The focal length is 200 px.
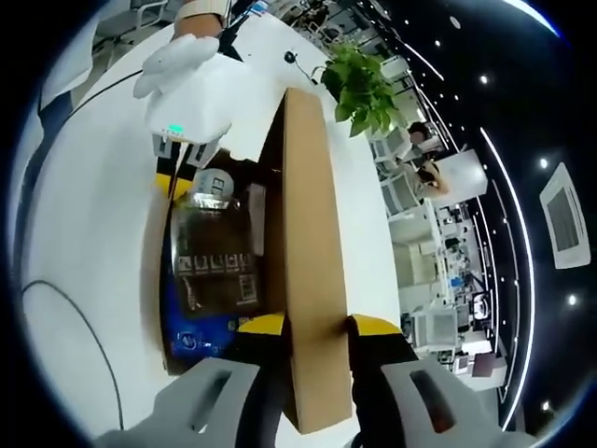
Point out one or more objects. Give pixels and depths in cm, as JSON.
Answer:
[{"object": "raised lid", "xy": [309, 243], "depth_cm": 10.9}, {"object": "green plant", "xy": [365, 89], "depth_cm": 46.2}]

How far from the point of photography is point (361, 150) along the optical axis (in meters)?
0.909

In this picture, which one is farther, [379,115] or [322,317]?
[379,115]

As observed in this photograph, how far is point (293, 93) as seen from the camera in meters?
0.155

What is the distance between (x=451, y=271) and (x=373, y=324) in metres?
5.173

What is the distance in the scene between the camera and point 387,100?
474 millimetres

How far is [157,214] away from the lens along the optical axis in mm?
229

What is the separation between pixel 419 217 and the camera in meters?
2.432

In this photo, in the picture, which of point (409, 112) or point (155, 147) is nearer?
point (155, 147)

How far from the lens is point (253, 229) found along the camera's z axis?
0.912 ft

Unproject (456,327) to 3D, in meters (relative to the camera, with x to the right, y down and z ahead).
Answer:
(1.445, 0.989, 1.353)

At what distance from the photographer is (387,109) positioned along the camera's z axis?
488mm

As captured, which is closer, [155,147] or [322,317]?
[322,317]

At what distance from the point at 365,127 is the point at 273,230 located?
0.500 metres

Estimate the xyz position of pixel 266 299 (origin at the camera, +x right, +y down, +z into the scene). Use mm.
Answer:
(-60, 99, 253)

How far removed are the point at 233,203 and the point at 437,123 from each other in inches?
234.64

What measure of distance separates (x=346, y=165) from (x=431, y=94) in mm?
5749

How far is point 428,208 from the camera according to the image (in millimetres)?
2350
